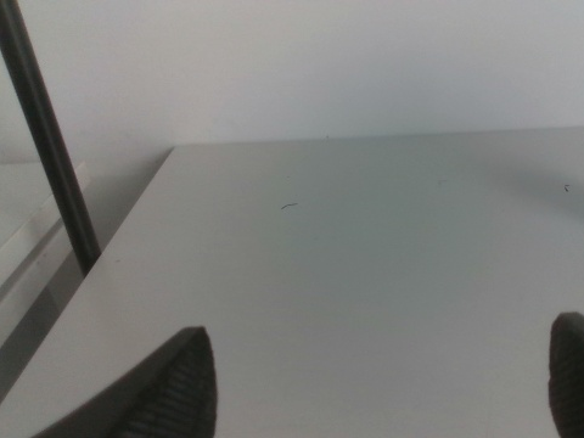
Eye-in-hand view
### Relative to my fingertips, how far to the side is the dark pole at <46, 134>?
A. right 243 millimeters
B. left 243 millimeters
B

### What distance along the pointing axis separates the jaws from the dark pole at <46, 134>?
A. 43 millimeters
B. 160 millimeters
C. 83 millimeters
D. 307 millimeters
D

